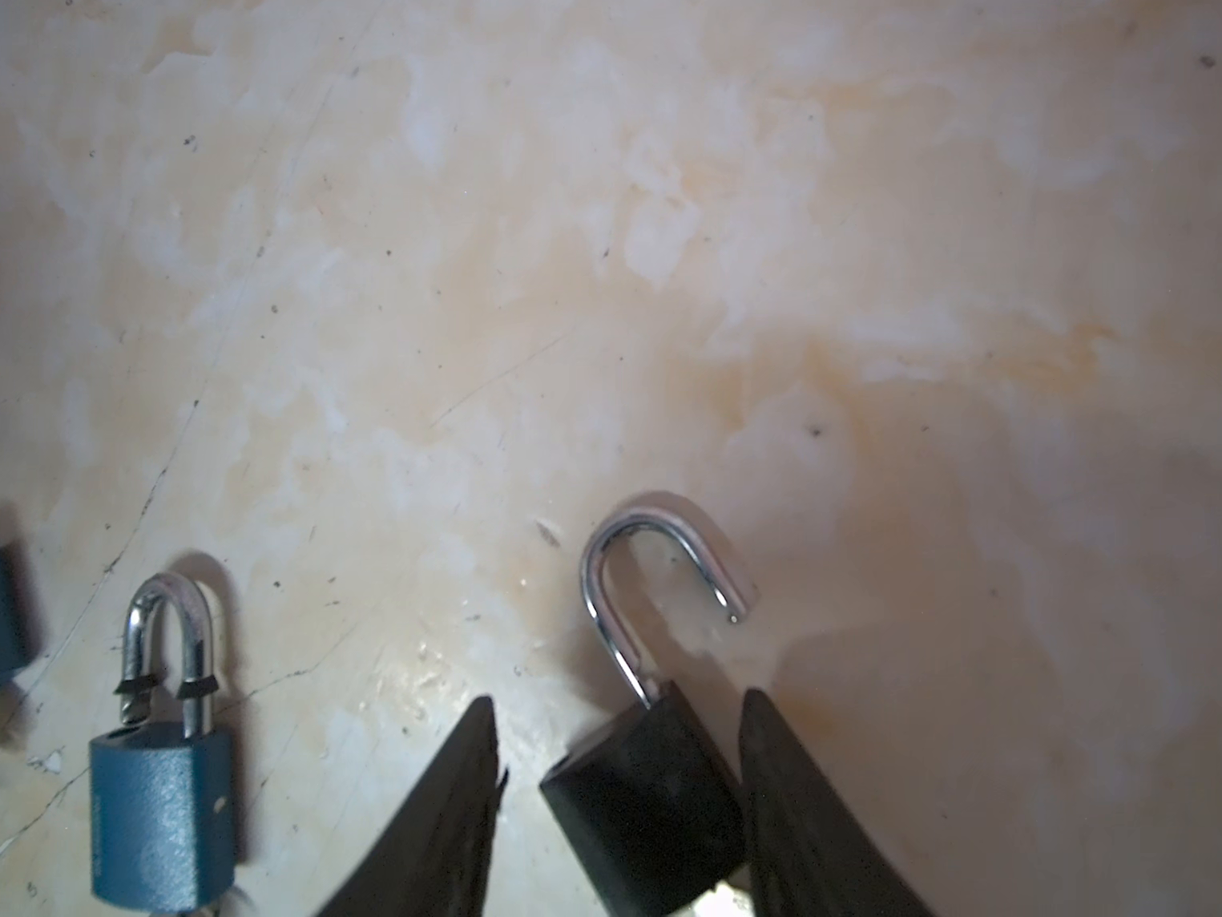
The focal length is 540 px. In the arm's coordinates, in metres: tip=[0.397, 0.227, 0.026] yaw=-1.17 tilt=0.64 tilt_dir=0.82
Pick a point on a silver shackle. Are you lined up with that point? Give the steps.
Silver shackle: pixel (668, 514)
Where the gripper would land if it went straight down: (611, 724)
Offset right in the image ≈ 0.009 m
Offset up in the image ≈ 0.035 m
Image right, in the arm's axes = (cos(yaw), sin(yaw)) = (cos(-1.17), sin(-1.17)) = (0.390, -0.921)
Image up, in the arm's axes = (-sin(yaw), cos(yaw)) = (0.921, 0.390)
Move = offset right × image right + offset up × image up = 0.009 × (0.390, -0.921) + 0.035 × (0.921, 0.390) = (0.036, 0.005) m
New position = tip + move = (0.397, 0.227) + (0.036, 0.005) = (0.433, 0.232) m
Length of the move = √(0.036² + 0.005²) = 0.036 m
Lined up (within 0.02 m)? 0.036 ≥ 0.02, so no
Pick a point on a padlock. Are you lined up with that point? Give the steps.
Padlock: pixel (161, 768)
Where the gripper would land if it went straight down: (611, 724)
Offset right in the image ≈ -0.110 m
Offset up in the image ≈ -0.021 m
Image right, in the arm's axes = (cos(yaw), sin(yaw)) = (cos(-1.17), sin(-1.17)) = (0.390, -0.921)
Image up, in the arm's axes = (-sin(yaw), cos(yaw)) = (0.921, 0.390)
Move = offset right × image right + offset up × image up = -0.110 × (0.390, -0.921) + (-0.021) × (0.921, 0.390) = (-0.062, 0.093) m
New position = tip + move = (0.397, 0.227) + (-0.062, 0.093) = (0.335, 0.320) m
Length of the move = √((-0.062)² + 0.093²) = 0.112 m
Lined up (within 0.02 m)? 0.112 ≥ 0.02, so no
